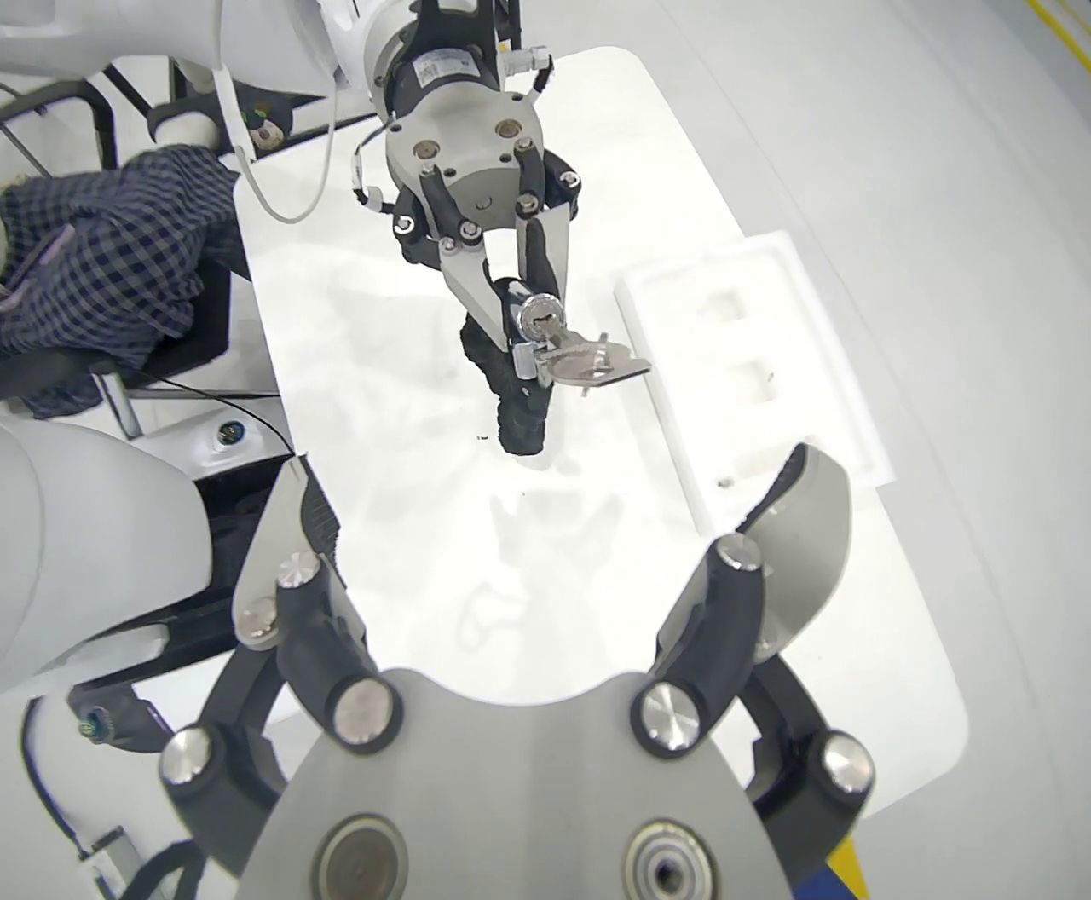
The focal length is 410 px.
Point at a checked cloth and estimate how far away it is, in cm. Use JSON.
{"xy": [101, 254], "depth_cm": 41.9}
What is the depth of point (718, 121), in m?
1.246
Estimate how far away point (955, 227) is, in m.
1.151
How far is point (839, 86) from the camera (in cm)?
125.9
